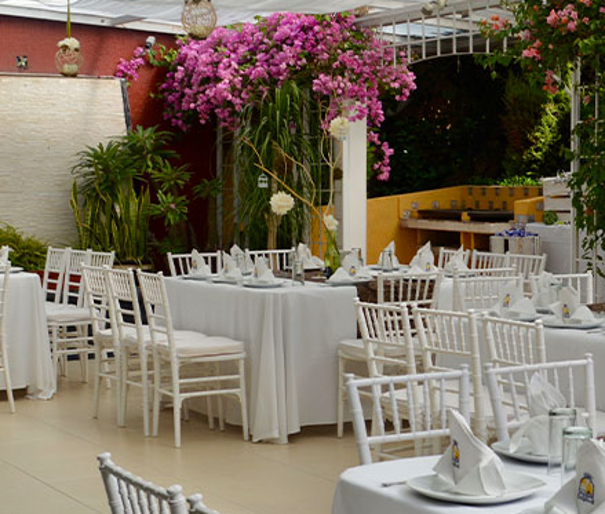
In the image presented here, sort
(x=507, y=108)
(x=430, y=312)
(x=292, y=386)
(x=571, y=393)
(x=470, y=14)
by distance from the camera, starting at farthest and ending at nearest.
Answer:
1. (x=507, y=108)
2. (x=470, y=14)
3. (x=292, y=386)
4. (x=430, y=312)
5. (x=571, y=393)

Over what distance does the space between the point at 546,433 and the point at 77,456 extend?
4895 millimetres

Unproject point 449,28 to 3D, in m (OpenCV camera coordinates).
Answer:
(1.59, -2.46, 14.56)

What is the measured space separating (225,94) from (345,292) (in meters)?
5.71

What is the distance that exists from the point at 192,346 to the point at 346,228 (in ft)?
20.5

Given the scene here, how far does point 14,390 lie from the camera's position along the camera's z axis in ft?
33.3

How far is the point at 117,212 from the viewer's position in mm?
13621

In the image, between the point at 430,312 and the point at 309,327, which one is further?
the point at 309,327

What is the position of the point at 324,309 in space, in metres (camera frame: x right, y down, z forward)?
(0.14, 0.32, 8.29)

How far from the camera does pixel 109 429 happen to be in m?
8.53

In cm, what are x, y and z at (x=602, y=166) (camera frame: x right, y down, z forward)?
(235, -71, 1042)

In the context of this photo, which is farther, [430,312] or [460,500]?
[430,312]

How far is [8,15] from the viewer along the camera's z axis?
45.9 feet

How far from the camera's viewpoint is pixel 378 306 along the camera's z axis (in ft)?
21.3

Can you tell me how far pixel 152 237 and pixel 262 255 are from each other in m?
3.80

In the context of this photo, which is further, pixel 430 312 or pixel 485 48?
pixel 485 48

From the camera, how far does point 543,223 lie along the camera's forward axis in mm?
15439

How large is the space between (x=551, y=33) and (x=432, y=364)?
4437mm

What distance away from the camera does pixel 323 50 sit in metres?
13.4

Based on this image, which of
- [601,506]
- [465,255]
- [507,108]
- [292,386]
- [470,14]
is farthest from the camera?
[507,108]

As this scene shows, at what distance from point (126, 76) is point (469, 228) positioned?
4.58 meters

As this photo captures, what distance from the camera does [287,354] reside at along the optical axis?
320 inches

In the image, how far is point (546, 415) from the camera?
3.22m
